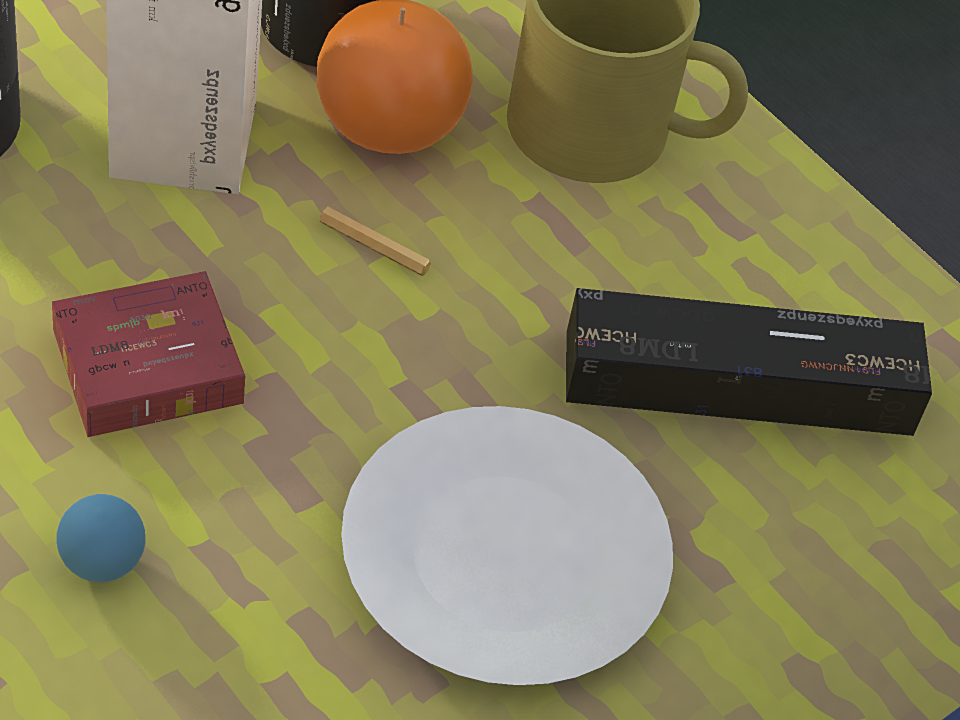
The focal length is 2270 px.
From this vantage point, how far off is the ball located at (100,538)? Measure in mm. Reply in plain English.

Seen from the camera, the ball located at (100,538) lies at a depth of 1009 mm.

Give the depth of the box located at (746,362) relative to the camera. Measure in mm. Reply in plain English.

From where the picture was taken, the box located at (746,362) is about 1116 mm away.

need distance the mug located at (606,93) to the box located at (746,362)
Measure in mm. Reply in plain English.

The straight-line distance between the mug located at (606,93) and the box located at (746,362) is 165 mm.

Who's closer to the camera, the surface at (513,117) or the surface at (54,539)? Reply in plain English.

Measured from the camera, the closer of the surface at (513,117) and the surface at (54,539) is the surface at (54,539).

please estimate depth for the mug located at (606,93)
Measure in mm. Reply in plain English.

The camera sees the mug located at (606,93) at a depth of 1177 mm.

Is the surface at (857,46) farther from the camera than the surface at (110,144)?

Yes

How much is the distance from the surface at (313,159) to the ball located at (100,538)? Measure in mm. Reply in plain English.

The Euclidean distance from the surface at (313,159) to the ball located at (100,538) measures 290 mm.

please estimate depth for the surface at (186,360)
Measure in mm. Reply in plain English.

The z-distance from the camera to the surface at (186,360) is 1093 mm.

